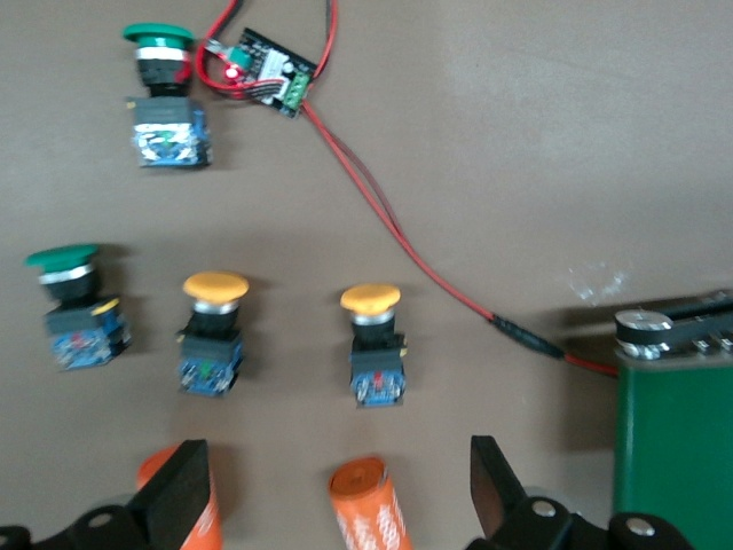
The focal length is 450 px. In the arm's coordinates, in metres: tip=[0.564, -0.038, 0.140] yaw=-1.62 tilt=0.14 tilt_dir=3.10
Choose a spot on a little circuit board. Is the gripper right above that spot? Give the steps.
Little circuit board: at (267, 72)
Going straight down, the gripper lands at: (353, 331)
Error right in the picture ≈ -0.048 m
Error up in the picture ≈ 0.161 m
Picture right, in the arm's axes = (cos(yaw), sin(yaw)) = (cos(-1.62), sin(-1.62)) = (-0.049, -0.999)
Picture up, in the arm's axes = (-sin(yaw), cos(yaw)) = (0.999, -0.049)
Move = error right × picture right + error up × picture up = -0.048 × (-0.049, -0.999) + 0.161 × (0.999, -0.049) = (0.163, 0.040) m
New position = tip + move = (0.564, -0.038) + (0.163, 0.040) = (0.727, 0.002) m
Length of the move = √(0.163² + 0.040²) = 0.168 m
Lined up (within 0.02 m)? 0.168 ≥ 0.02, so no
